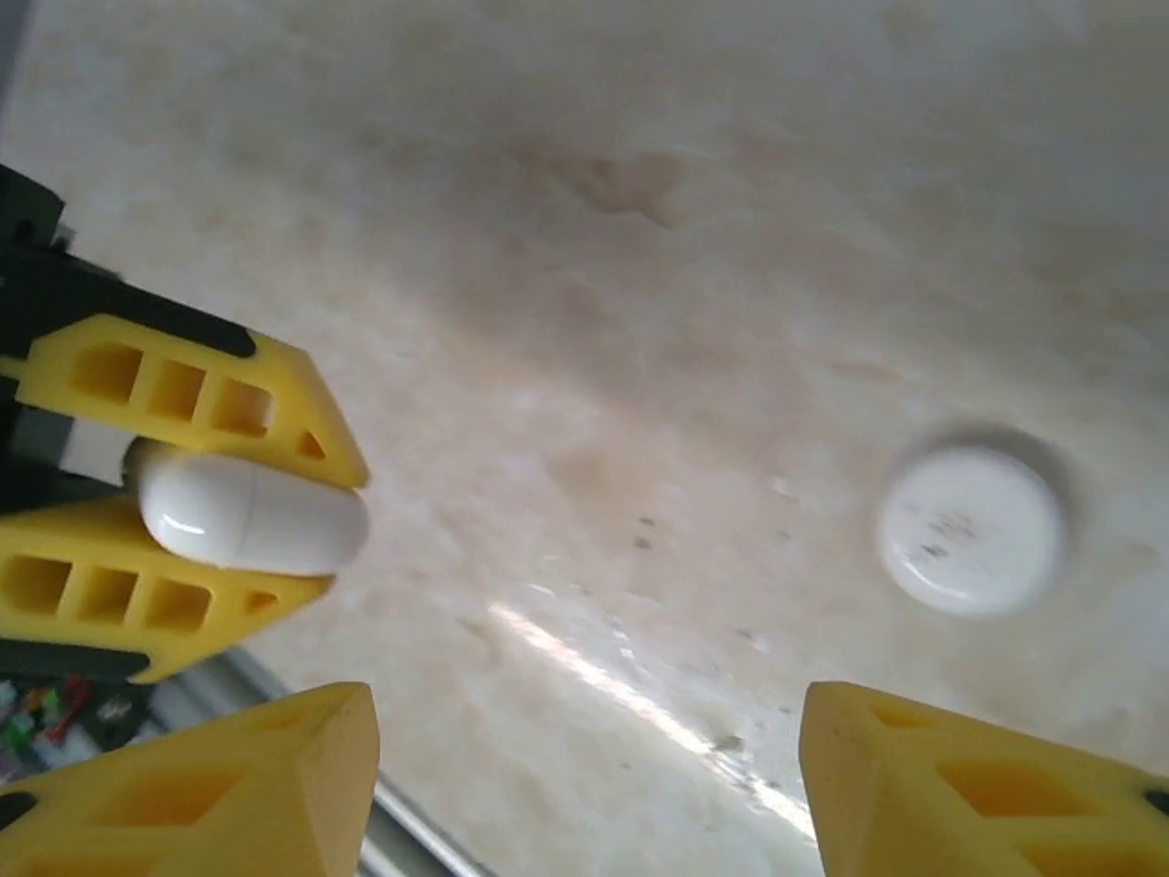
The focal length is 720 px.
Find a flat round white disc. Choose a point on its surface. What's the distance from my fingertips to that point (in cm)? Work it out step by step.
Where the fingertips would meet: pixel (589, 717), depth ~ 9.3 cm
Flat round white disc: pixel (970, 532), depth ~ 20.2 cm
Ahead = object depth - fingertip depth = 20.2 - 9.3 = 10.9 cm
Right of the fingertips ~ 10.9 cm
Down from the fingertips ~ -1.1 cm
Distance = sqrt(ahead**2 + right**2 + down**2) = sqrt(10.9**2 + 10.9**2 + (-1.1)**2) = 15.5 cm
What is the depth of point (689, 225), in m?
0.269
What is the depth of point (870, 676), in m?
0.231
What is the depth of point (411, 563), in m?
0.321
